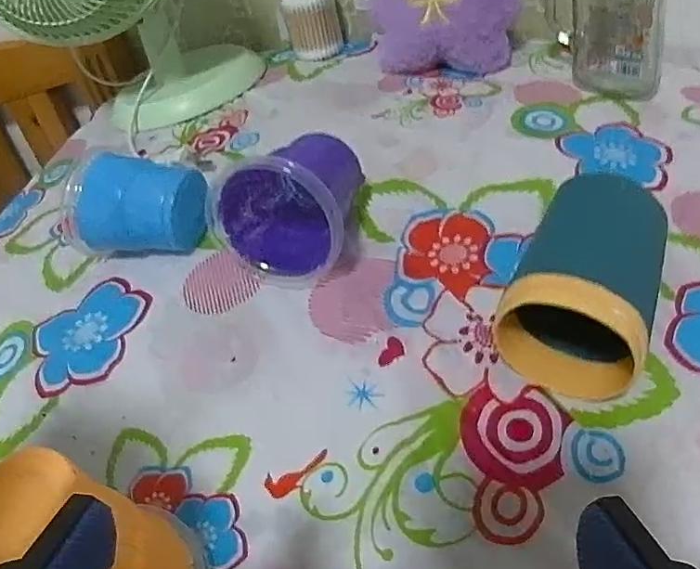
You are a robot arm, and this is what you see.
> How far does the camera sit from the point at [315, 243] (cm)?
33.4
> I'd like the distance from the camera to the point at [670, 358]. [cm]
23.9
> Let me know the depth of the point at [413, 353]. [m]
0.270
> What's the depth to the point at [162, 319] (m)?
0.321
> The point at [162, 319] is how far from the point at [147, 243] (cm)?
5.8
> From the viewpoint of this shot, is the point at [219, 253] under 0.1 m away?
No.
